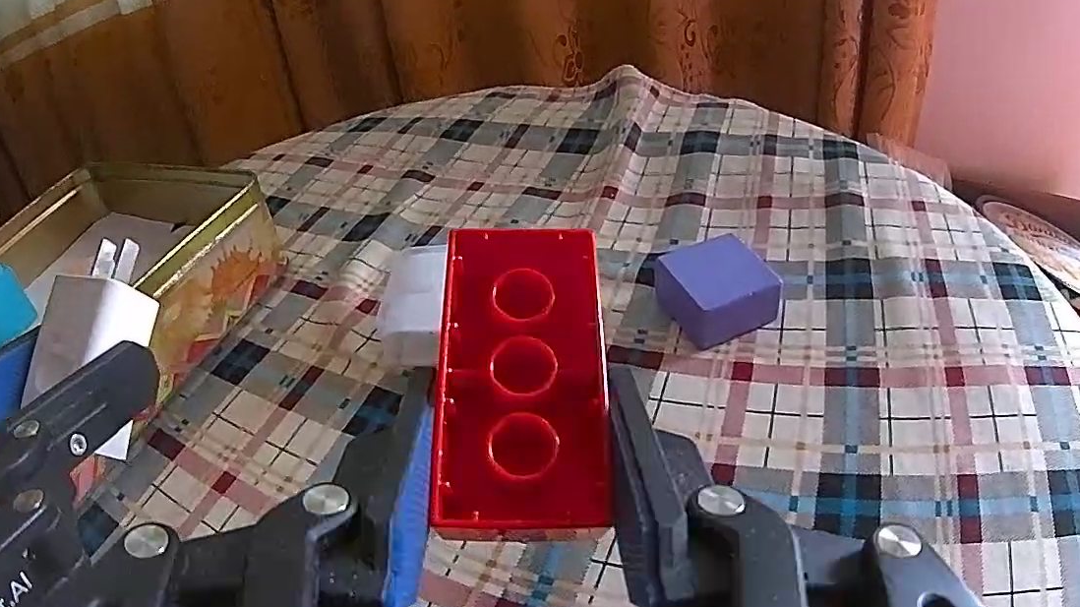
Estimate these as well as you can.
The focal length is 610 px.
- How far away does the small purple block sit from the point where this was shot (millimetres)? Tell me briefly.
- Somewhere near 216 millimeters.
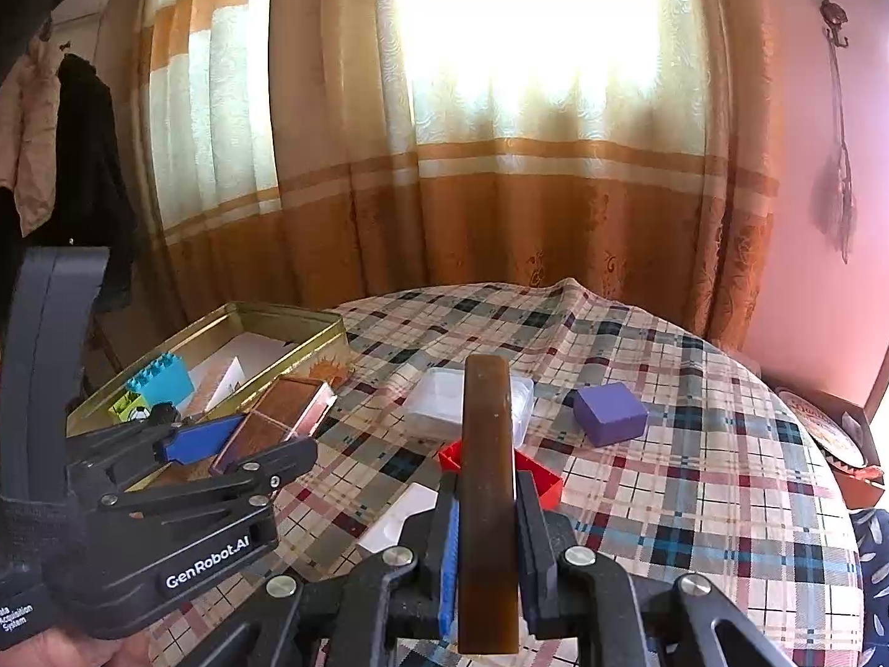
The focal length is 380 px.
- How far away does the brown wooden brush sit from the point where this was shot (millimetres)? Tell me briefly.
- Somewhere near 100 millimeters.
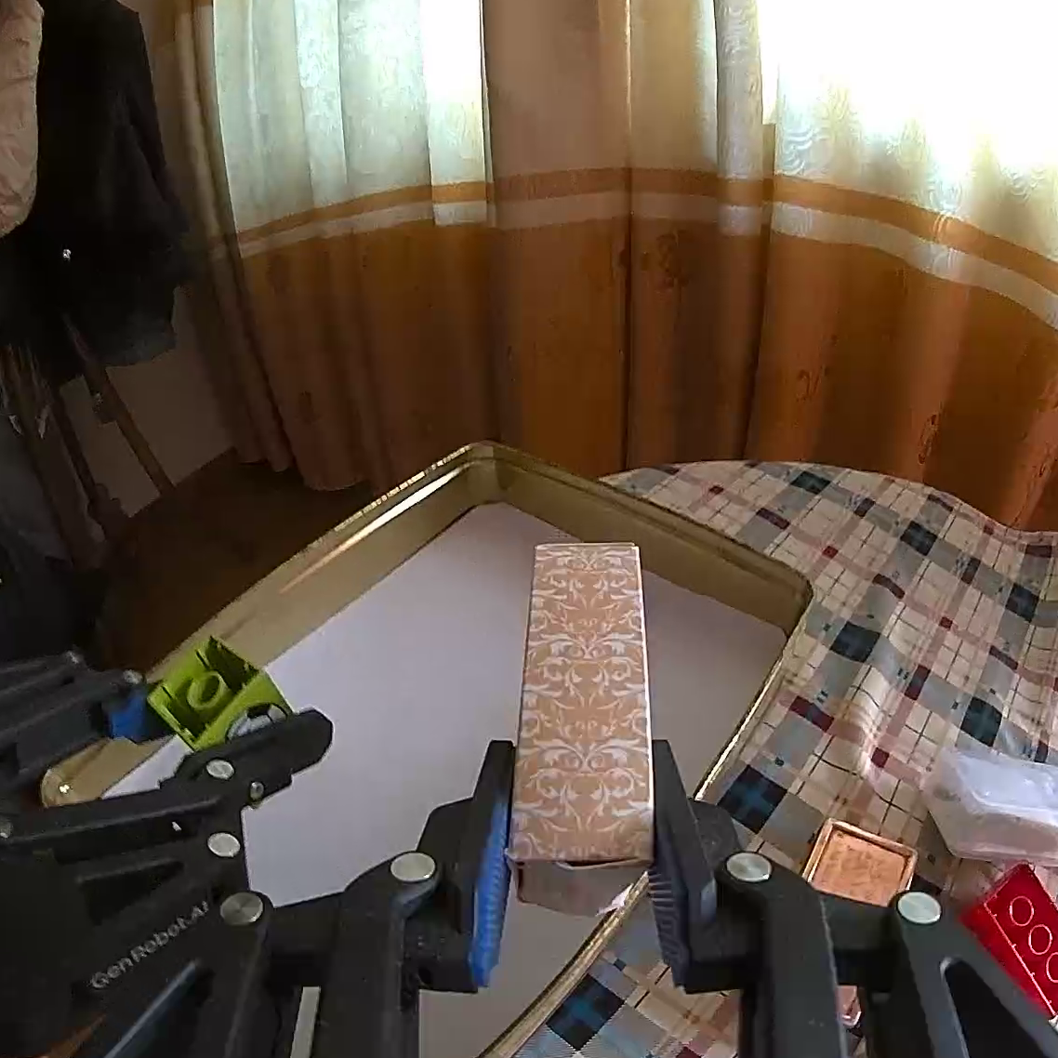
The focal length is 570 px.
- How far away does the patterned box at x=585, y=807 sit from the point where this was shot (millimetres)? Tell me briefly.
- Somewhere near 96 millimeters.
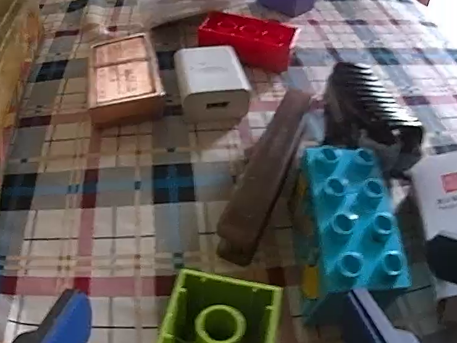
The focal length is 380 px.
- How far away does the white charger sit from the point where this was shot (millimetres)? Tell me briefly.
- Somewhere near 196 millimeters.
